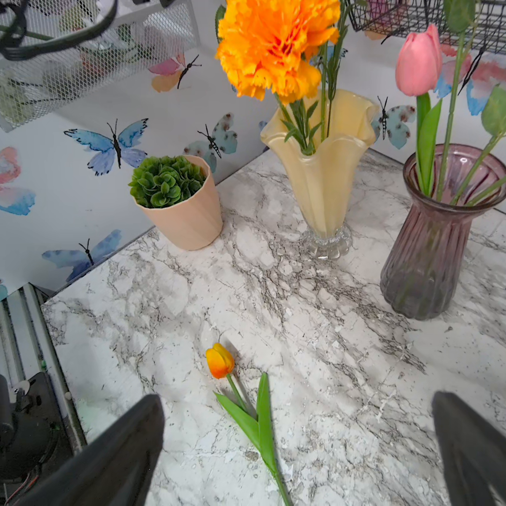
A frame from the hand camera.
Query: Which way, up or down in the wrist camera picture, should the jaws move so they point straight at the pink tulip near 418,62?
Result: The gripper should go up.
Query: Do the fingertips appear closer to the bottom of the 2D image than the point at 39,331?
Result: Yes.
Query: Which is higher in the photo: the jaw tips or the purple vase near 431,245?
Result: The purple vase near 431,245 is higher in the photo.
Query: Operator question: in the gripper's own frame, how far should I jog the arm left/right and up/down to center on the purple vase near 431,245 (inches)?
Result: To center the purple vase near 431,245 on the tool axis, the gripper moves 6.0 inches to the right and 1.9 inches down.
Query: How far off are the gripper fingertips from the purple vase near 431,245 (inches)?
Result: Distance is 10.8 inches.
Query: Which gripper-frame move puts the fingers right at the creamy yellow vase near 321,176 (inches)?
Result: Go 1.4 inches to the right, 0.4 inches up and 11.2 inches forward.
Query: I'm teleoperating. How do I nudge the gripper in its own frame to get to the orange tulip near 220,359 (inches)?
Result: In the end effector's own frame, reaching the orange tulip near 220,359 takes a move of 3.9 inches to the left, 8.2 inches down and 8.7 inches forward.
